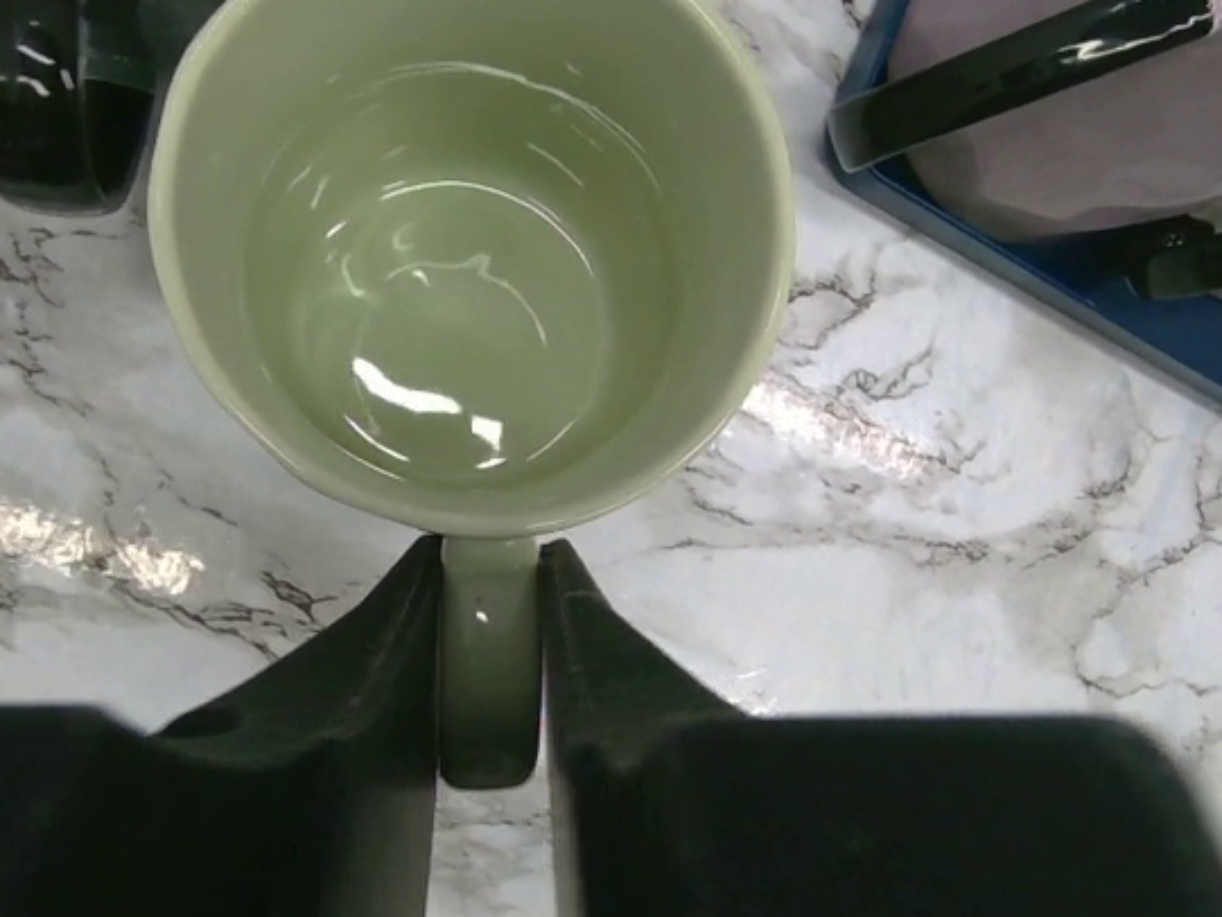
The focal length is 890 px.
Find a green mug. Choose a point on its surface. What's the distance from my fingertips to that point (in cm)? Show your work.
Where the fingertips would meet: at (494, 563), depth ≈ 14.9 cm
Green mug: at (473, 181), depth ≈ 15.9 cm
Forward = object depth − fingertip depth = 15.9 − 14.9 = 1.0 cm
Right of the fingertips ≈ -0.4 cm
Down from the fingertips ≈ -6.7 cm
Distance = √(forward² + right² + down²) = √(1.0² + (-0.4)² + (-6.7)²) = 6.8 cm
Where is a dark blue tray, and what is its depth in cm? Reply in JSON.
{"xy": [1196, 337], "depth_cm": 25.9}
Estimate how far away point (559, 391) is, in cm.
16.4
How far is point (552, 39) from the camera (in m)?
0.134
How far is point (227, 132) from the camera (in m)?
0.119
